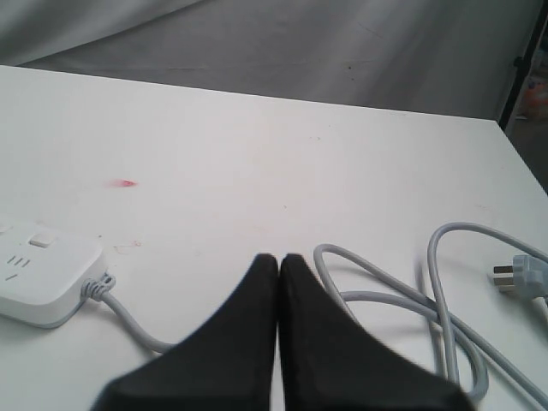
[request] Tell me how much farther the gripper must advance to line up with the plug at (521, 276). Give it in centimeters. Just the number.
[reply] 20.1
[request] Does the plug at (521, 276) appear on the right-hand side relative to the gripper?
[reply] Yes
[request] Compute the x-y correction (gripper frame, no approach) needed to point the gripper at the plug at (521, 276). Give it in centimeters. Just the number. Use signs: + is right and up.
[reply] [20.5, -11.8]
